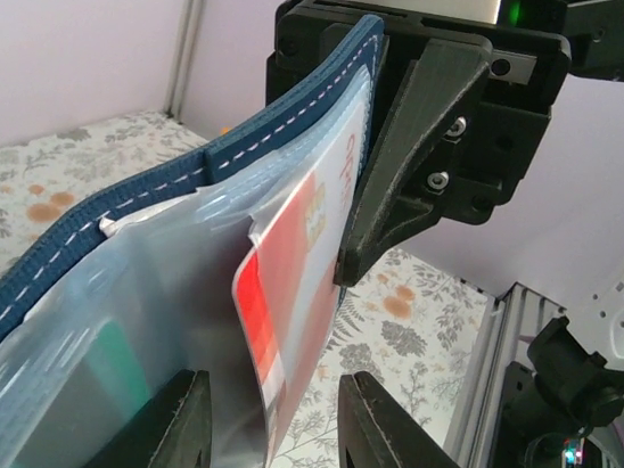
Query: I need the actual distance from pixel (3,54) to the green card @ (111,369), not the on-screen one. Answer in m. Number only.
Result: 0.708
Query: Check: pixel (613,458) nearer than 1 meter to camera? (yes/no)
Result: yes
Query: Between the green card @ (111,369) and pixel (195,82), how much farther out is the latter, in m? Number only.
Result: 0.885
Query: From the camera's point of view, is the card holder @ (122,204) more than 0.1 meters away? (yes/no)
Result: no
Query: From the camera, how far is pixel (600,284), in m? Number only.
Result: 0.495
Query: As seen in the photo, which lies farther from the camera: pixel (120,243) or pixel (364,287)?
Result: pixel (364,287)
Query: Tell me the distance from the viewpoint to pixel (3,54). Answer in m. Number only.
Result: 0.609
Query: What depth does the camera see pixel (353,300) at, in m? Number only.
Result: 0.674
